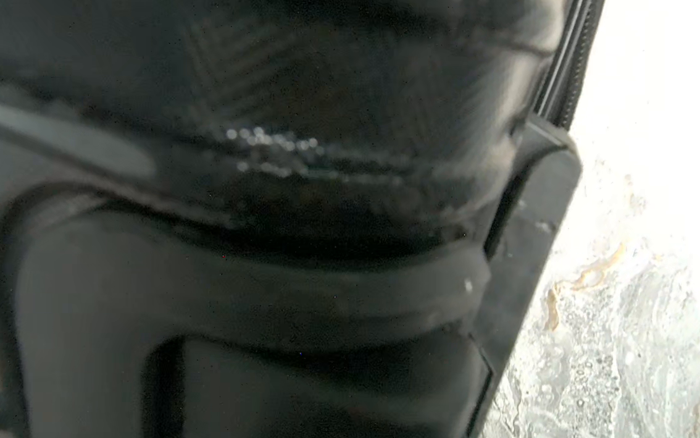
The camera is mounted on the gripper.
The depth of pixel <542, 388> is 26.8 cm.
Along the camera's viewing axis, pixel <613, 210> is 22.5 cm out.
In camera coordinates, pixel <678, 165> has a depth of 20.9 cm.
